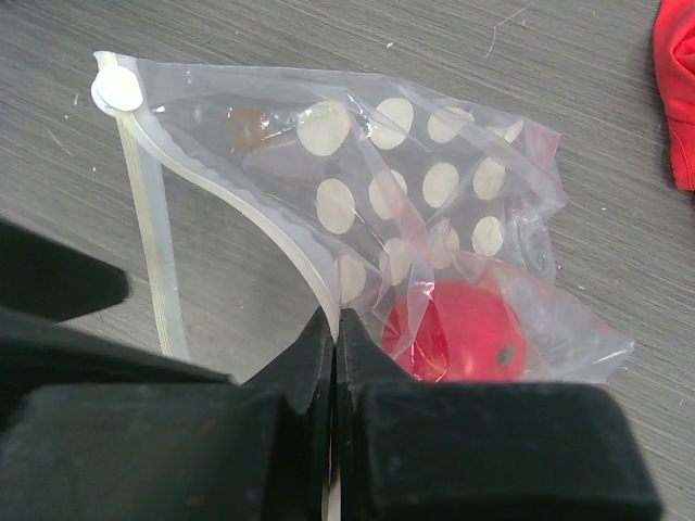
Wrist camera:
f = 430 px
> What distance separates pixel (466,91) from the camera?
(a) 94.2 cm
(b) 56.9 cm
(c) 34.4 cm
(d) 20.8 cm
c
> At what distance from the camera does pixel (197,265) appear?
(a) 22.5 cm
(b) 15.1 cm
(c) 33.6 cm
c
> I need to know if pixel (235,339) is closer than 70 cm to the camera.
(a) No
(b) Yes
b
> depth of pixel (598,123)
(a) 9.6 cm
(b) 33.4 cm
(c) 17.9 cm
b
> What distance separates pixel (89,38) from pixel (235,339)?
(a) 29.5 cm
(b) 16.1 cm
a
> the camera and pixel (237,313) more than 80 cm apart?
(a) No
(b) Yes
a
